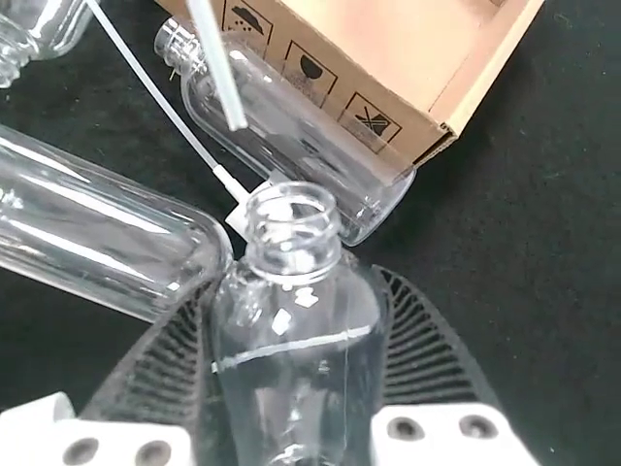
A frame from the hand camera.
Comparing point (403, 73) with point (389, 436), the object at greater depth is point (403, 73).
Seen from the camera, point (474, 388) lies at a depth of 3.4 inches.
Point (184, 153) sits 7.4 inches from the camera.
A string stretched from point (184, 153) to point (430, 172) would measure 4.6 inches.
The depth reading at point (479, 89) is 6.5 inches.
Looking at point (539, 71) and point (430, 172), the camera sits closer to point (430, 172).
